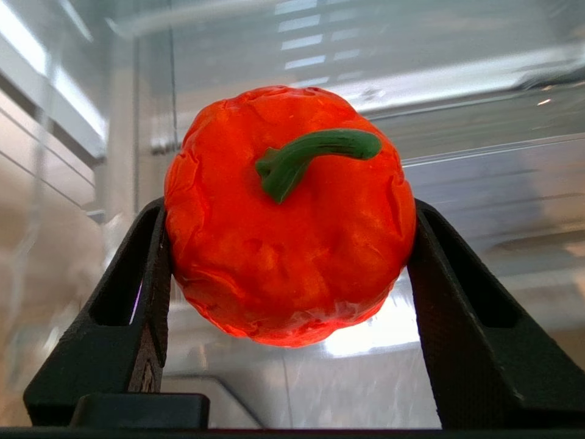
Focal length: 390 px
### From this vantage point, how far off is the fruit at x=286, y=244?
Around 9.4 cm

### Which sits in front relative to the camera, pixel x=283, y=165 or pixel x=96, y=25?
Pixel x=283, y=165

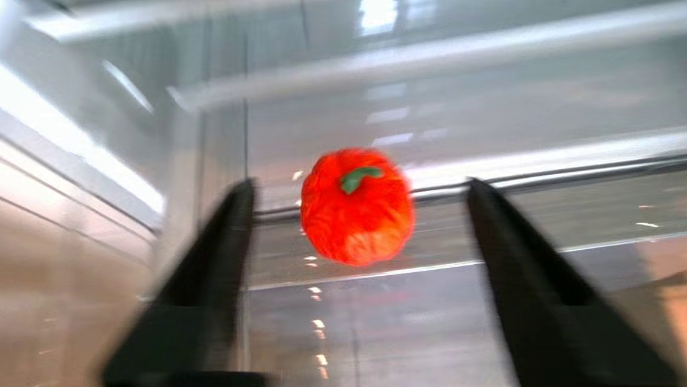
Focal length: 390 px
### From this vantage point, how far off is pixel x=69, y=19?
Around 19.4 cm

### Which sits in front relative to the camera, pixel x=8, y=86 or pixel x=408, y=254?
Pixel x=8, y=86

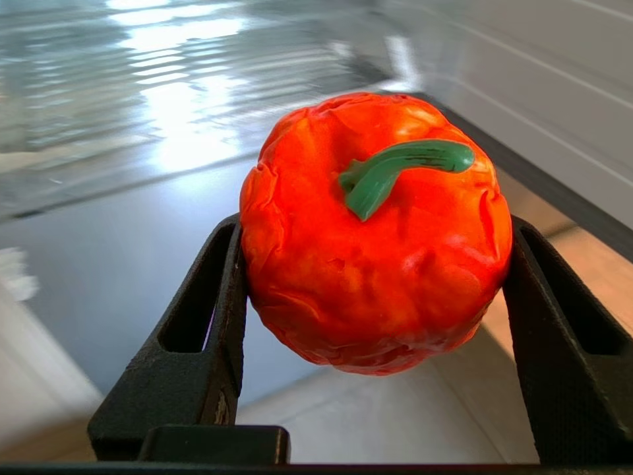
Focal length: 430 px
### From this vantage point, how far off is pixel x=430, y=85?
Around 48.3 cm

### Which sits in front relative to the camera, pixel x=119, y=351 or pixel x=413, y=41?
Pixel x=413, y=41

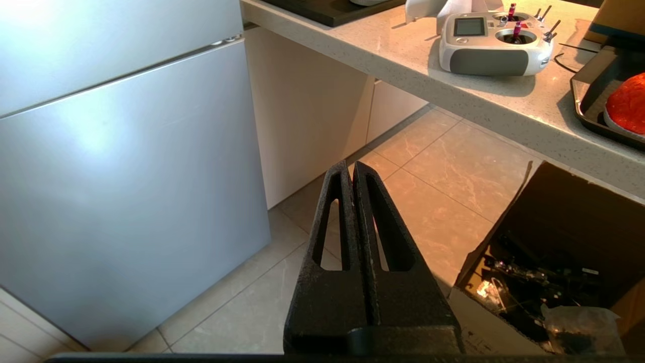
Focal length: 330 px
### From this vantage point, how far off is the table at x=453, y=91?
Around 47.6 cm

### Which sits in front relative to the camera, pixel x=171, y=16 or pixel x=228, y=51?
Pixel x=171, y=16

